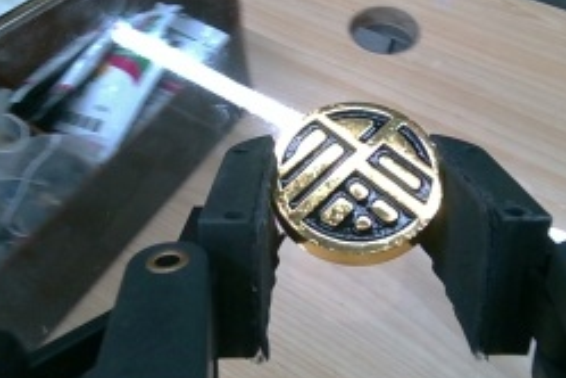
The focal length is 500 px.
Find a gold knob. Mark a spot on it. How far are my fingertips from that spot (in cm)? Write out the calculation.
Where the fingertips would meet: at (347, 167), depth ≈ 11.2 cm
Gold knob: at (358, 192), depth ≈ 8.8 cm
Ahead = object depth - fingertip depth = 8.8 - 11.2 = -2.4 cm
Right of the fingertips ≈ 0.0 cm
Down from the fingertips ≈ 0.3 cm
Total distance = sqrt(ahead^2 + right^2 + down^2) = sqrt((-2.4)^2 + 0.0^2 + 0.3^2) = 2.4 cm
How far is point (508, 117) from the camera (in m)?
0.306
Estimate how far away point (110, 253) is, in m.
0.246
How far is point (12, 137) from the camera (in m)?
0.232
